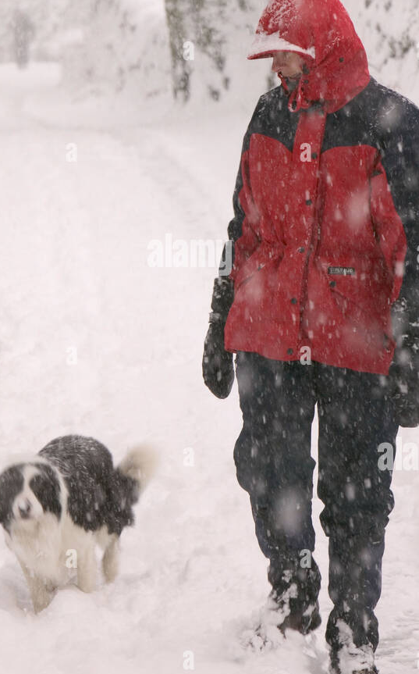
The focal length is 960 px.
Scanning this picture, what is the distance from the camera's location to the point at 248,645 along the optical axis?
142 inches

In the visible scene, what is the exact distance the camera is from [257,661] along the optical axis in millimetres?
3497

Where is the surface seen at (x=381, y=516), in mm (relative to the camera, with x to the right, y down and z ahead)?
(578, 603, 3283)

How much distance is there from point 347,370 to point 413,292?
1.15ft

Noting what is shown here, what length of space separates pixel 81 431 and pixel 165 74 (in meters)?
14.2

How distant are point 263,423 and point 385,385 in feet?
1.54

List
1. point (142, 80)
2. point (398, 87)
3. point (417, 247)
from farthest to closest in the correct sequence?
point (142, 80), point (398, 87), point (417, 247)

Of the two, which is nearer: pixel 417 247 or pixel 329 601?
pixel 417 247

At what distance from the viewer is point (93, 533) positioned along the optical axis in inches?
177

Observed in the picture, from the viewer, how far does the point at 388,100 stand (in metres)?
3.03

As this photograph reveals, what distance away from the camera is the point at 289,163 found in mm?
3166

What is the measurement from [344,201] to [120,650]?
1.96 meters

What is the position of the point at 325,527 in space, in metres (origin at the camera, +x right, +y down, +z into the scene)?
(0.41, 0.67, 3.42)

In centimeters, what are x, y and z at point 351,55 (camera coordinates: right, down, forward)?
(46, -91, 308)

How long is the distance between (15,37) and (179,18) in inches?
713

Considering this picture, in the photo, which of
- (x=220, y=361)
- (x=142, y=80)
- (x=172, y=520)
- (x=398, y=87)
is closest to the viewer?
(x=220, y=361)

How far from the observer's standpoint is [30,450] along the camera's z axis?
238 inches

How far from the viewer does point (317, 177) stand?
311cm

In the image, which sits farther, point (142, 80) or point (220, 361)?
point (142, 80)

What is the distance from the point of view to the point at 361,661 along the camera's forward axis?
132 inches

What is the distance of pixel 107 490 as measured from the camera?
4.74 metres

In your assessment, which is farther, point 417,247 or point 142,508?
point 142,508

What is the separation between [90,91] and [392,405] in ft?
66.4
